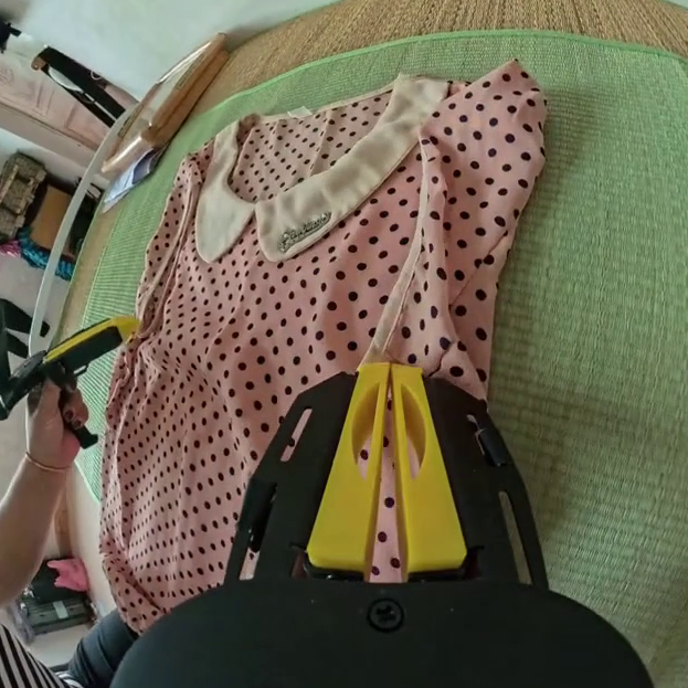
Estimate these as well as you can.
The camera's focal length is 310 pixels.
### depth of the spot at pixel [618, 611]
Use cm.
9.1cm

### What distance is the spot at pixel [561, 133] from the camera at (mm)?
175mm

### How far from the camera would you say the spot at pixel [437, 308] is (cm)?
17.2cm

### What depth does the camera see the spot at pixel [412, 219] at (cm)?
22.1cm

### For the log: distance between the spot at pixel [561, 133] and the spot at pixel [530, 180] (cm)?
6.9cm

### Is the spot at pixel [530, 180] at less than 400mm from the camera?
yep

